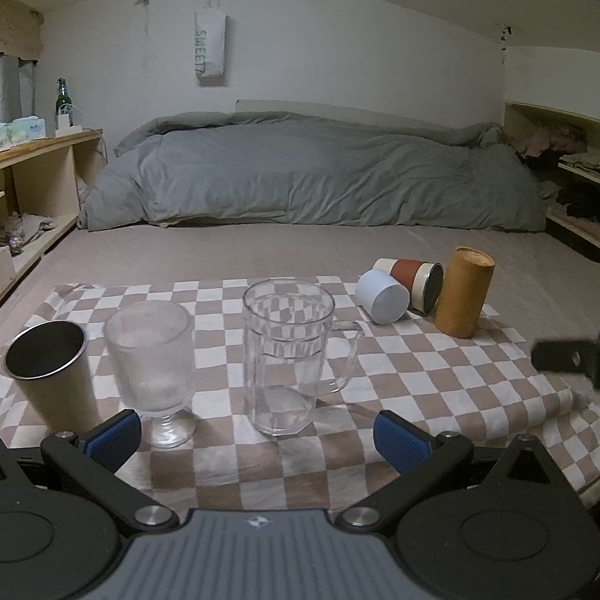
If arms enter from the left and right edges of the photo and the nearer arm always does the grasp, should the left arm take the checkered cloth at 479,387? no
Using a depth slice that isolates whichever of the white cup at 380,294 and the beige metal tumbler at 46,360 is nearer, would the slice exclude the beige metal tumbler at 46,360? no
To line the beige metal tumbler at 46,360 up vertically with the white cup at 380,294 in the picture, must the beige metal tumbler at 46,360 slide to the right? yes
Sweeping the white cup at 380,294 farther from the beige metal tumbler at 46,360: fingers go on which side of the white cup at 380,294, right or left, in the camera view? left
